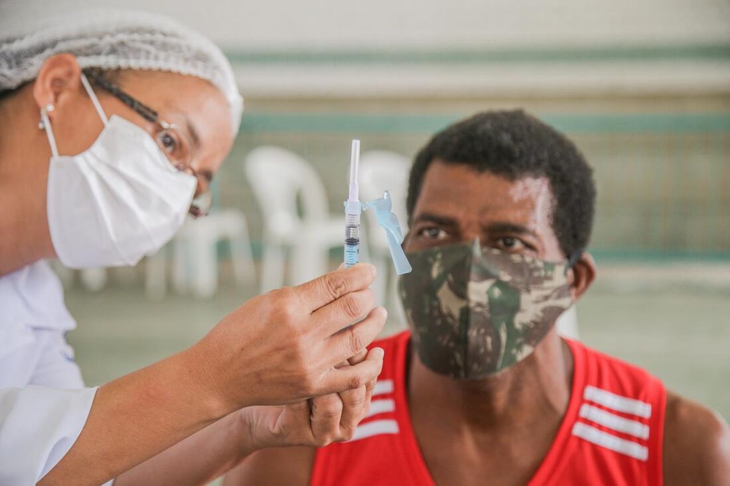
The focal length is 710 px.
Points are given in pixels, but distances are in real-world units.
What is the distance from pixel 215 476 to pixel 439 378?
1.41 feet

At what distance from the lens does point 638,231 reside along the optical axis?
21.4 feet

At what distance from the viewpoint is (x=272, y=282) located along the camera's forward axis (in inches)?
219

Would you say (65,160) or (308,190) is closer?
(65,160)

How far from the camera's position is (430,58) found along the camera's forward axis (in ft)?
22.6

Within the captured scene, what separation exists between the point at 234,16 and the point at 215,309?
3516 millimetres

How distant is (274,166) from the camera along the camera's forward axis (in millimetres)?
5379

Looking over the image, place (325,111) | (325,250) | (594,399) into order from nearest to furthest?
1. (594,399)
2. (325,250)
3. (325,111)

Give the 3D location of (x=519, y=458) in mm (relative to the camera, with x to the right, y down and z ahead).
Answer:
(270, 376, 1242)

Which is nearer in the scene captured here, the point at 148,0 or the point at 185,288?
the point at 185,288

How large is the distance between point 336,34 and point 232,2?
113 cm

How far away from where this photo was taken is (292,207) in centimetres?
588

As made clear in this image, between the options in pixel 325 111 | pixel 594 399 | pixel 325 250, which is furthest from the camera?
pixel 325 111

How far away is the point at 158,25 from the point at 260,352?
82 cm

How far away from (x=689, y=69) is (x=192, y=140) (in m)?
6.14

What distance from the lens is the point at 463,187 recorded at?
4.23 ft

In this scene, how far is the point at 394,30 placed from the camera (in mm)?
7043

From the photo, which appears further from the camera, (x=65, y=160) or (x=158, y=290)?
(x=158, y=290)

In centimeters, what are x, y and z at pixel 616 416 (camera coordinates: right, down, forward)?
(43, 30, 122)

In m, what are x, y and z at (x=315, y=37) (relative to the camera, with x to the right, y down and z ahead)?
(-0.49, -2.04, 7.07)

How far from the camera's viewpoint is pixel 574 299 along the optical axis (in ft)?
4.55

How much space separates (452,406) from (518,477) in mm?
165

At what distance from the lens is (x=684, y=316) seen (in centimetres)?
506
